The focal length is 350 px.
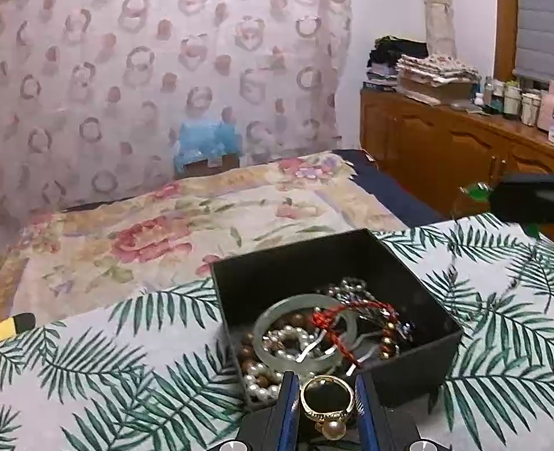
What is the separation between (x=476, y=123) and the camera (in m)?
1.321

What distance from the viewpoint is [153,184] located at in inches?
78.85

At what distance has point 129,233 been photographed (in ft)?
3.584

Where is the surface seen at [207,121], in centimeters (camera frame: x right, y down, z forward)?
(-41.1, -61.2, 197.1)

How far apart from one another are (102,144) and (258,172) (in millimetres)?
1040

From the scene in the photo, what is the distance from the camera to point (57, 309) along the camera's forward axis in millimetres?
757

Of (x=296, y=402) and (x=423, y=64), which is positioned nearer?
(x=296, y=402)

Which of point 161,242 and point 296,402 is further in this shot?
point 161,242

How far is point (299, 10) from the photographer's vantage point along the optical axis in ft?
5.889

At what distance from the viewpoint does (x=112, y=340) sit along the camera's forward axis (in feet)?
0.890

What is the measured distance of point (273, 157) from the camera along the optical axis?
213.9cm

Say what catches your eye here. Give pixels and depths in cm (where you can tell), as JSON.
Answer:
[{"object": "black open box", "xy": [421, 364], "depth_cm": 17.4}, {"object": "pearl", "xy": [333, 430]}, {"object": "pale jade bangle", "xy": [272, 315]}, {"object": "floral cover", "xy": [191, 232], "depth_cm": 104.7}]

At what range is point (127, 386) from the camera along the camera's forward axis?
22.6cm

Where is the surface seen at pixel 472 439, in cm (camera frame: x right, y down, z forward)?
(11.8, 12.8, 16.3)

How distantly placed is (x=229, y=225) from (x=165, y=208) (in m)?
0.300

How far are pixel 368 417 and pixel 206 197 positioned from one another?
1.211 m

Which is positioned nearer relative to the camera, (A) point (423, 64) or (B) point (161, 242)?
(B) point (161, 242)

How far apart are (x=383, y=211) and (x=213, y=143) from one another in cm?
120.0
